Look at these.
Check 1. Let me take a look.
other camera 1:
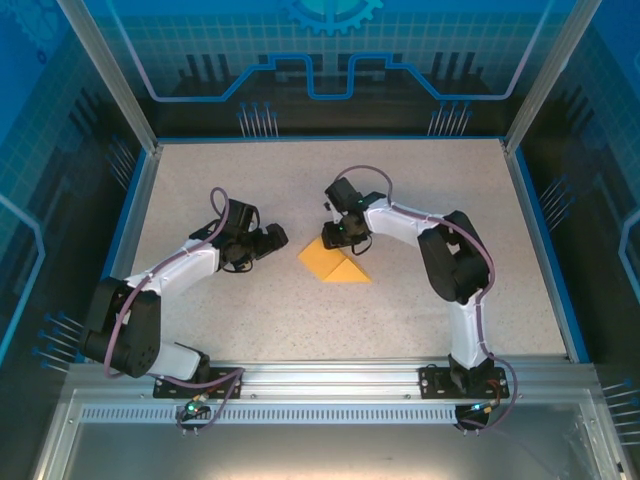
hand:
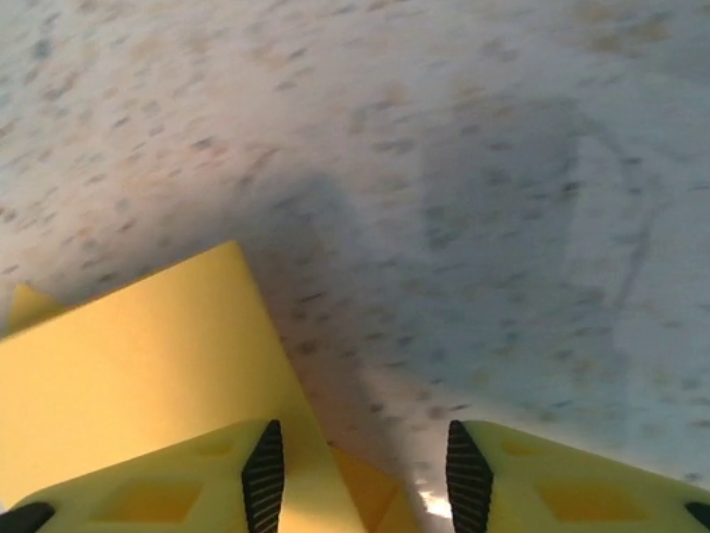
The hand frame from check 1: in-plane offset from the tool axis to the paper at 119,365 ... Left: 43mm; up: 11mm
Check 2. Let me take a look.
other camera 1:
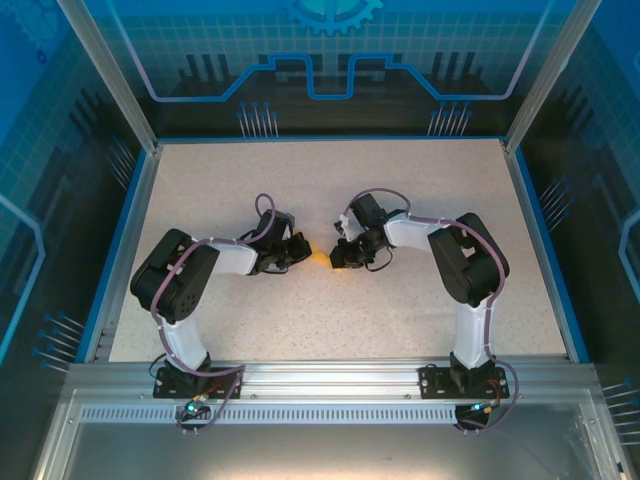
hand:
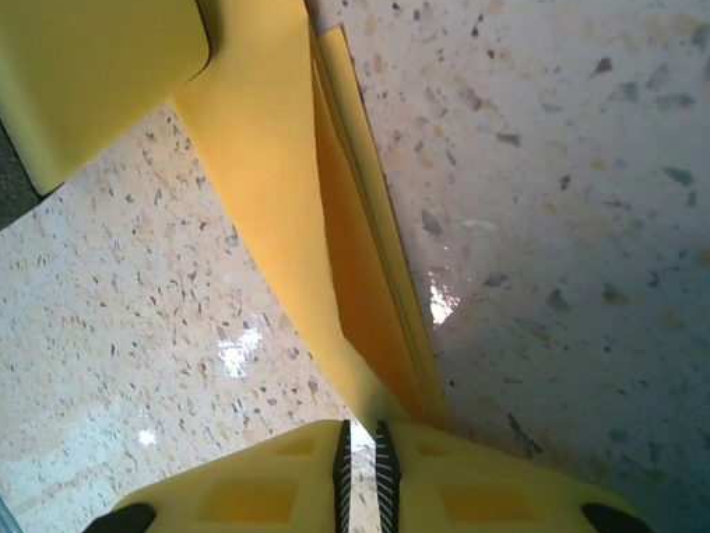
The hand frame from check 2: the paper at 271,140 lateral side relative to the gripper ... Left
